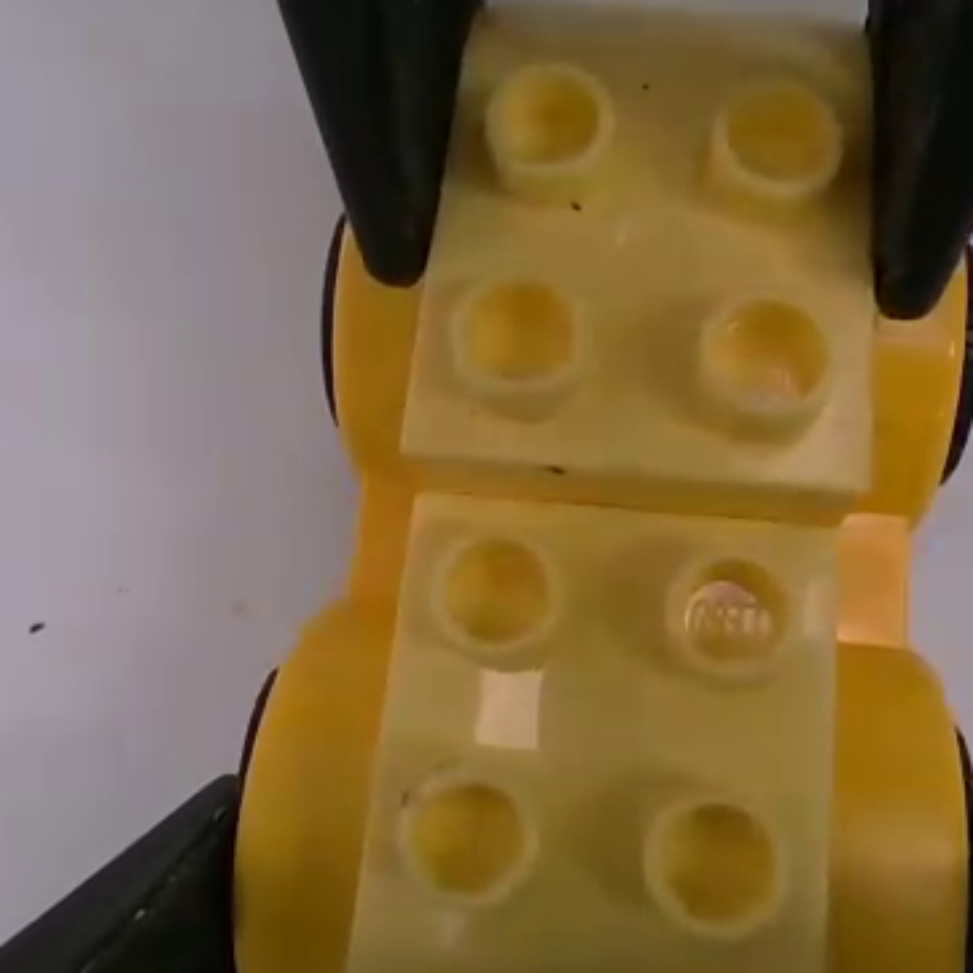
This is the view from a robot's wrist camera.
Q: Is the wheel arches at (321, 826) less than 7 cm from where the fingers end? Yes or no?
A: Yes.
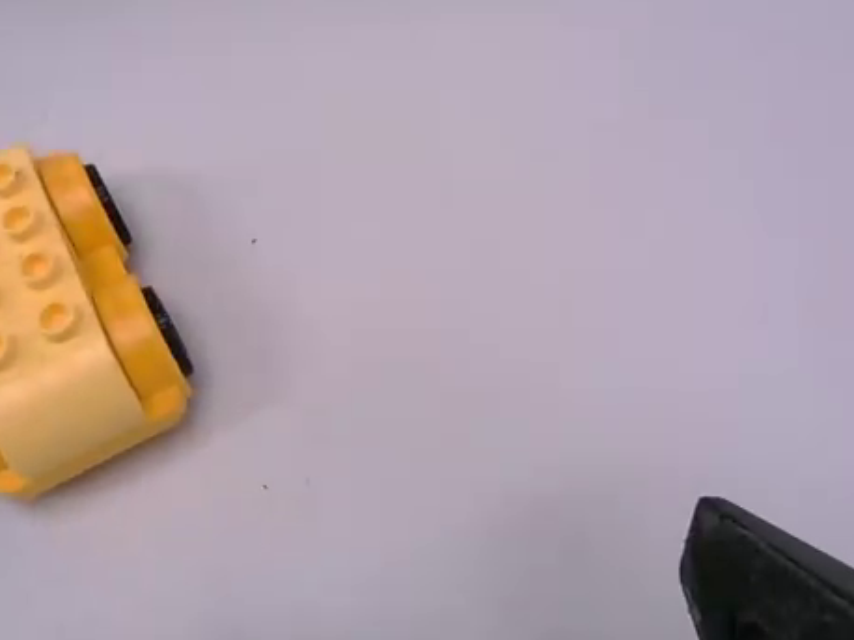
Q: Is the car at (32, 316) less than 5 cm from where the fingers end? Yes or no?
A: No.
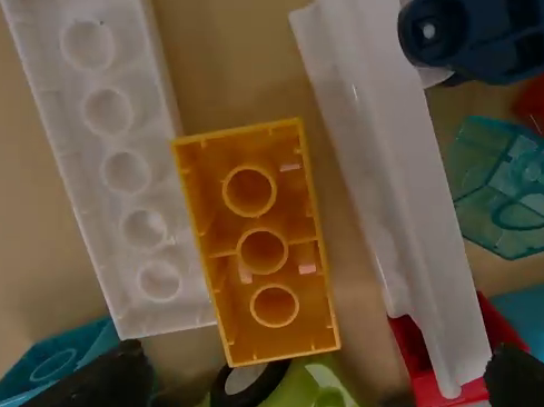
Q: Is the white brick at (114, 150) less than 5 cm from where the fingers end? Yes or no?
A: No.
